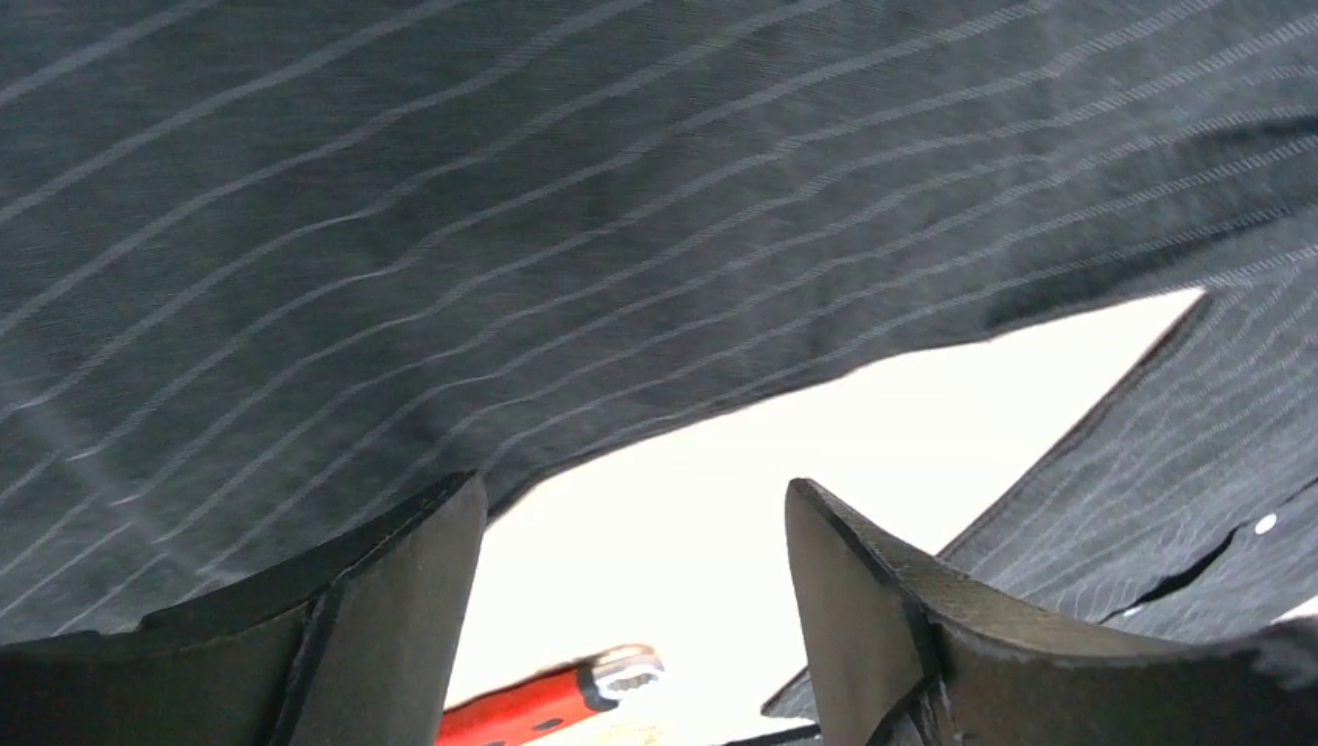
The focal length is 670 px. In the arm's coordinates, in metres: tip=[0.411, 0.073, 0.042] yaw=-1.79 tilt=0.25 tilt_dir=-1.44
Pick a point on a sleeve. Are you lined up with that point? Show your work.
Sleeve: at (467, 233)
Where the gripper would land: (611, 396)
Gap right in the picture: about -0.025 m
Gap up in the picture: about 0.052 m
Picture right, in the arm's axes = (cos(yaw), sin(yaw)) = (cos(-1.79), sin(-1.79)) = (-0.217, -0.976)
Picture up, in the arm's axes = (-sin(yaw), cos(yaw)) = (0.976, -0.217)
Move = gap right * picture right + gap up * picture up = -0.025 * (-0.217, -0.976) + 0.052 * (0.976, -0.217) = (0.056, 0.013) m
Target = tip + move = (0.411, 0.073) + (0.056, 0.013) = (0.467, 0.086) m
Distance to move = sqrt(0.056^2 + 0.013^2) = 0.057 m
Lined up (within 0.02 m)? 0.057 >= 0.02, so no
